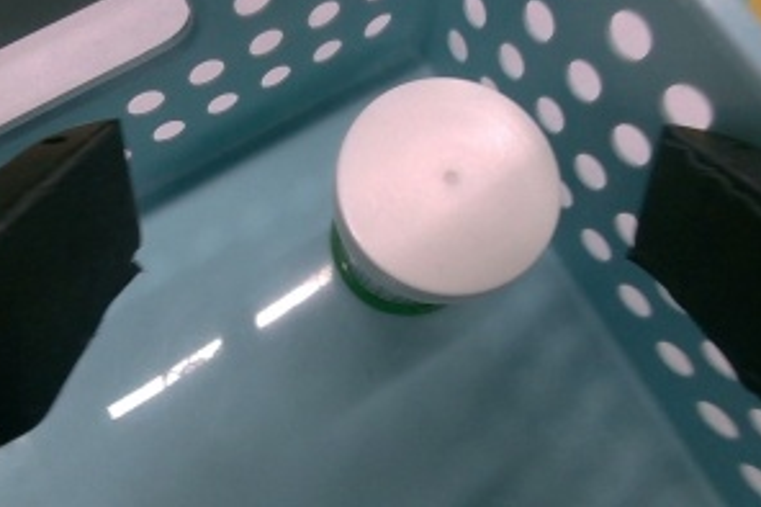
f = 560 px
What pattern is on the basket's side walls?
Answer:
Rows of oval holes
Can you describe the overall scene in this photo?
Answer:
The view looks down into a blue-green plastic basket with perforated sides. A container with a round white lid stands inside near a corner, and bright reflections show on the glossy floor. Dark gripper fingers appear at the left and right edges.
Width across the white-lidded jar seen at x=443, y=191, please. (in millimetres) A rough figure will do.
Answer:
To fit around the white-lidded jar seen at x=443, y=191, the fingers should spread 39 mm.
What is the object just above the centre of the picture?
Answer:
It is a round container with a white lid and a green lower part.
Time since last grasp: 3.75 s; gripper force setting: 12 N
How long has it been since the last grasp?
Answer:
3.75 s
